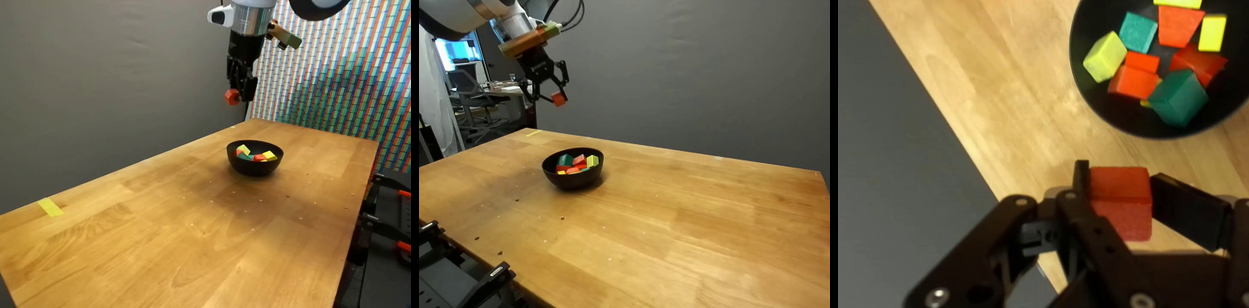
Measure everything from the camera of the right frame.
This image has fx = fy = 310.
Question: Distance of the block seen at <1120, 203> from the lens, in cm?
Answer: 14.2 cm

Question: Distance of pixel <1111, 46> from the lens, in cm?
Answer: 30.3 cm

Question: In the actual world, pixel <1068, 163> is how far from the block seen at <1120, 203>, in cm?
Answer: 26.7 cm

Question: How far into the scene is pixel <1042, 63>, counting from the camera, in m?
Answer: 0.385 m

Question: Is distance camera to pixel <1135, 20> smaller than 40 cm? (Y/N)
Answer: Y

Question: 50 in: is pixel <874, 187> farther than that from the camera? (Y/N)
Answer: N

